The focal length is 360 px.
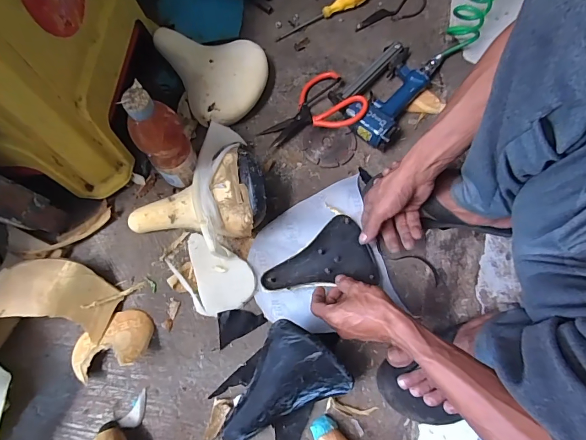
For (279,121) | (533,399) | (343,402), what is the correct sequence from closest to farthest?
1. (533,399)
2. (343,402)
3. (279,121)

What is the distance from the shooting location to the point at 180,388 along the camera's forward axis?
1.761ft

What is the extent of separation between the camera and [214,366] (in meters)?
0.55

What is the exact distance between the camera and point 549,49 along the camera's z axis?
25.2cm

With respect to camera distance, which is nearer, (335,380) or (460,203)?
(335,380)

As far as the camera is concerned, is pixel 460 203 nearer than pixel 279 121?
Yes

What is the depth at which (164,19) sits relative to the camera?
712 mm

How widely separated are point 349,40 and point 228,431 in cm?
72.8

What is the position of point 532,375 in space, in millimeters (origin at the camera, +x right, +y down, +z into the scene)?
(200, 131, 310)

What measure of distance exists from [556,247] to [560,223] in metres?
0.03

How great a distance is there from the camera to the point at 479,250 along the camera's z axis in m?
0.62

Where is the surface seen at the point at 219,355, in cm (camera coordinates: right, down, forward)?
(-11.5, 20.9, 55.0)

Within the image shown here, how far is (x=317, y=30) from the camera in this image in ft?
2.42

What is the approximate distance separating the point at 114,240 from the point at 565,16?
618 mm

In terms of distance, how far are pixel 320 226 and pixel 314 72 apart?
1.036 feet

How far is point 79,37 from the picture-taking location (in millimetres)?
466

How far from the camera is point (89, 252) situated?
58.7 centimetres

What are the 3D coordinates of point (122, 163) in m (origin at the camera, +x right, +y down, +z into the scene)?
(-0.288, -0.095, 0.596)

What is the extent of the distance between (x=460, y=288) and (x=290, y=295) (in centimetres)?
28.0

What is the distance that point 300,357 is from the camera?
480mm

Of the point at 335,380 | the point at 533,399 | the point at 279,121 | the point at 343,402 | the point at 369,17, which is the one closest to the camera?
the point at 533,399

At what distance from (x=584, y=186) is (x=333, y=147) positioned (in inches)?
15.13

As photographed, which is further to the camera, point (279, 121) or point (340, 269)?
point (279, 121)
